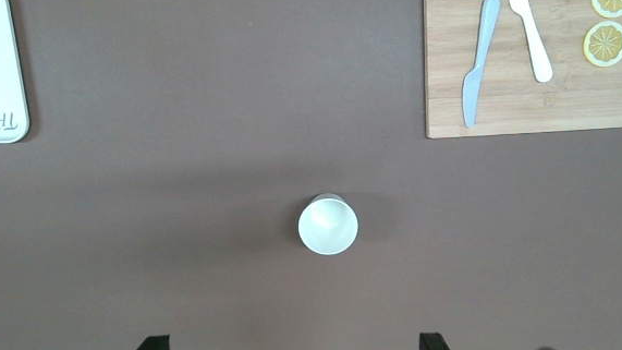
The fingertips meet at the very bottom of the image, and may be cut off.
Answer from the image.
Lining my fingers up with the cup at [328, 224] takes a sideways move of 1 inch right.
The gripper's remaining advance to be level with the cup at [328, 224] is 16 inches.
